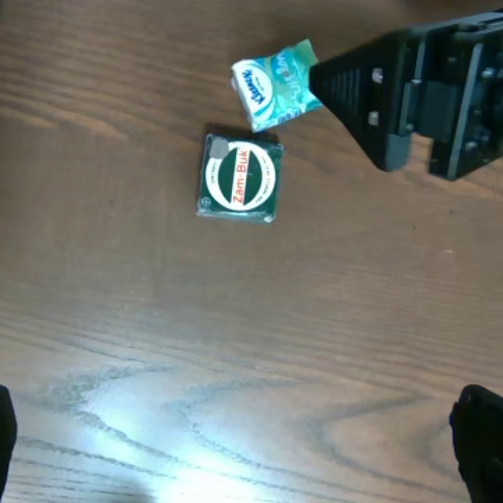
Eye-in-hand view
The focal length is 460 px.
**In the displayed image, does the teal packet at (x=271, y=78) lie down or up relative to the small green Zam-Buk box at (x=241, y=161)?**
Up.

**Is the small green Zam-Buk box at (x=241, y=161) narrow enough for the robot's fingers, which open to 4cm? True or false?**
False.

